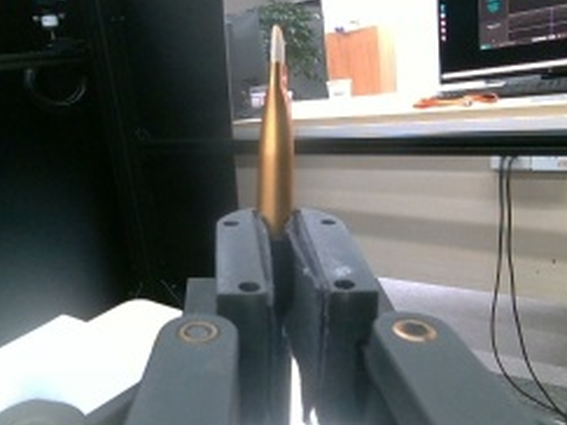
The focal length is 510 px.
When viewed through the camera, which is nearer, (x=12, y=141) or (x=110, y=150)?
(x=12, y=141)

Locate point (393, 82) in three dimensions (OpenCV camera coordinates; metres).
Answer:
(0.765, -0.916, 3.702)

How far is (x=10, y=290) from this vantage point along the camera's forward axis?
128.7cm

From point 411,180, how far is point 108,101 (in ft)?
2.879

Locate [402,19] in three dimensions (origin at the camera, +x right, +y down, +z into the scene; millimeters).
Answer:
(798, -1309, 3563)

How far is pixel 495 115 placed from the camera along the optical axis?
45.86 inches

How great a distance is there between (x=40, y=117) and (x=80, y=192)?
0.779 ft

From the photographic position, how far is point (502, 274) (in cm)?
136.9

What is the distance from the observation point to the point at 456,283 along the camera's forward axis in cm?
145.7

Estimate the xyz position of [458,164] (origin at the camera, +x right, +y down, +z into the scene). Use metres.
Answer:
(0.447, -0.123, 1.362)

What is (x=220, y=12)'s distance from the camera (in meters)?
1.221

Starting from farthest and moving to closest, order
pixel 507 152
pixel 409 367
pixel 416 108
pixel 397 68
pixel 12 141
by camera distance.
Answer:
pixel 397 68, pixel 416 108, pixel 12 141, pixel 507 152, pixel 409 367

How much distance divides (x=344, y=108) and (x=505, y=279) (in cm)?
67.2

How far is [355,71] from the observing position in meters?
3.716

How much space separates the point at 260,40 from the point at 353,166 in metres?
1.054

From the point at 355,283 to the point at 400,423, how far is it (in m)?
0.021

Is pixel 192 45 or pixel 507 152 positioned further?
pixel 192 45

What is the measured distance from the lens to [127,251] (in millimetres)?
1568

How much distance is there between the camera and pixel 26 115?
1.297 meters

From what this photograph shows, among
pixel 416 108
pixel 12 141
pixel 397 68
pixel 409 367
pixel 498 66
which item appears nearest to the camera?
pixel 409 367

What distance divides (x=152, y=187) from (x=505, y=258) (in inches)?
38.49

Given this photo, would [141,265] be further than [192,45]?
Yes

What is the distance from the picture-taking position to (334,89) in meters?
1.652
